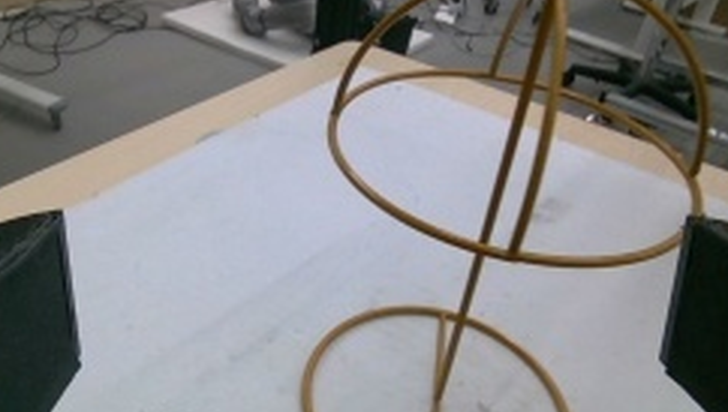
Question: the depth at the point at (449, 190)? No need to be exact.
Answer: It's 60cm away.

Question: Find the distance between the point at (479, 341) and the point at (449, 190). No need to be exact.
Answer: About 19cm apart.

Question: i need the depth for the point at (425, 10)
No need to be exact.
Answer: Around 306cm.

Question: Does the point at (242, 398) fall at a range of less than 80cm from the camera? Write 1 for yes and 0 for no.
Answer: 1

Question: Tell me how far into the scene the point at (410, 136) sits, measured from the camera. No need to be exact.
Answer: 68cm or so.

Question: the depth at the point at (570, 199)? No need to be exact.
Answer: Roughly 62cm.

